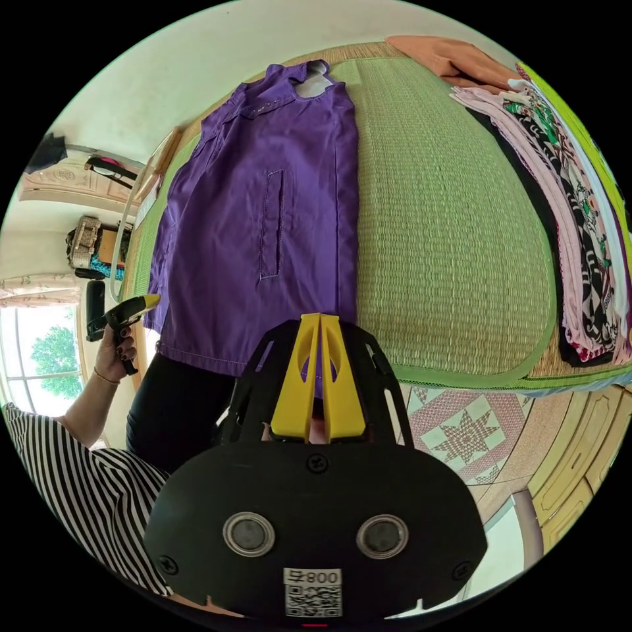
Out of the point at x=439, y=336 and the point at x=413, y=409, the one further from the camera is the point at x=413, y=409.
The distance from the camera to the point at x=438, y=336 comes out to 15 centimetres.
The point at x=452, y=384 appears at a camera distance of 14 centimetres.
